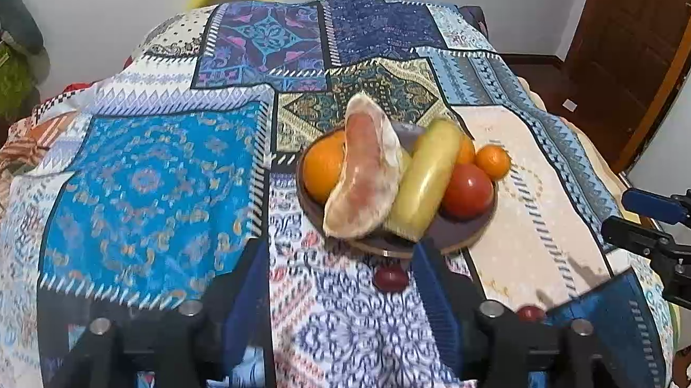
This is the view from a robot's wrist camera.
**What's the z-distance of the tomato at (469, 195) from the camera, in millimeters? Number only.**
261

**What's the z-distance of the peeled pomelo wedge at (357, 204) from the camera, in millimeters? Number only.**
239

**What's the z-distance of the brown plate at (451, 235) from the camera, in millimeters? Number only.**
257

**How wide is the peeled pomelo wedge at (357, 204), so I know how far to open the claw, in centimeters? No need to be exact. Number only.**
4

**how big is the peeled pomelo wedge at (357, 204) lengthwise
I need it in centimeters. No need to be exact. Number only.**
10

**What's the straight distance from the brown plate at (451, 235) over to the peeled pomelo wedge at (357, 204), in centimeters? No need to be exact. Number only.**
9

